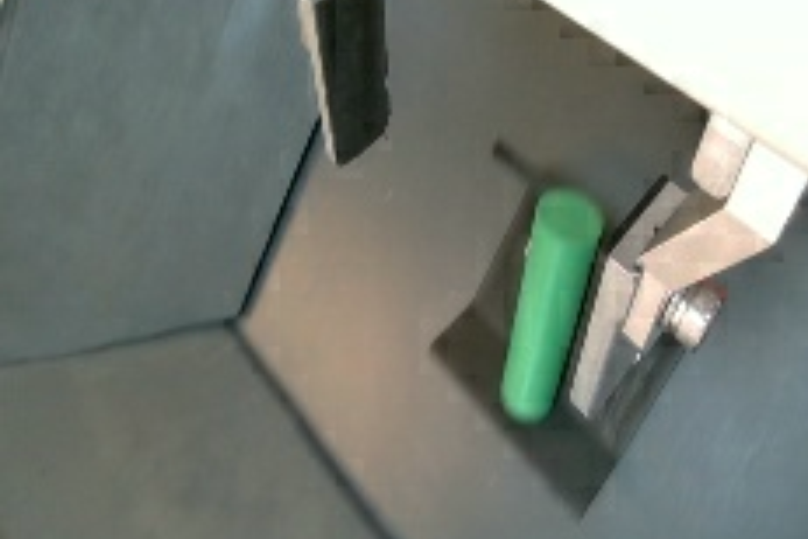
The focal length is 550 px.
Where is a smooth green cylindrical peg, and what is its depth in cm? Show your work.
Position in the image: (568, 229)
Edges: (519, 298), (580, 314)
Size in pixels = sqrt((580 - 519)^2 + (314 - 298)^2) = 63 px
Real size: about 3.2 cm
Depth = focal length * real size / size in pixels = 550 * 3.2 / 63 = 27.9 cm
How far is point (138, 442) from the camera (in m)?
0.42
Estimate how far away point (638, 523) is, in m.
0.33
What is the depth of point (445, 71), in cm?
37.6
